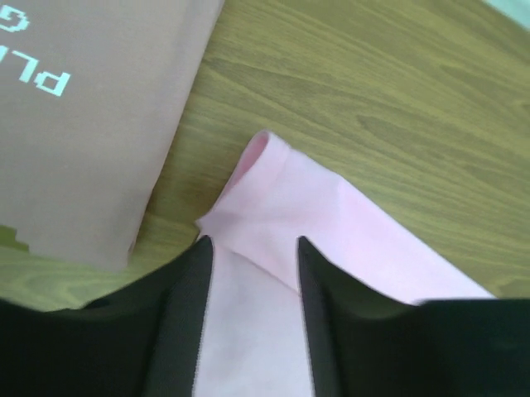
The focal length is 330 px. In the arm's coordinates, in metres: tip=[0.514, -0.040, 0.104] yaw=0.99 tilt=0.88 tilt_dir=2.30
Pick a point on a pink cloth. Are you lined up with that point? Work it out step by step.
Pink cloth: at (280, 198)
Spot straight below the gripper: (224, 226)
Gap right in the image ≈ 0.038 m
Gap up in the image ≈ 0.019 m
Image right, in the arm's axes = (cos(yaw), sin(yaw)) = (cos(0.99), sin(0.99)) = (0.549, 0.836)
Image up, in the arm's axes = (-sin(yaw), cos(yaw)) = (-0.836, 0.549)
Move = gap right * image right + gap up * image up = 0.038 * (0.549, 0.836) + 0.019 * (-0.836, 0.549) = (0.005, 0.042) m
Target = tip + move = (0.514, -0.040) + (0.005, 0.042) = (0.519, 0.002) m
Distance to move = sqrt(0.005^2 + 0.042^2) = 0.042 m
Lined up (within 0.02 m)? 0.042 >= 0.02, so no
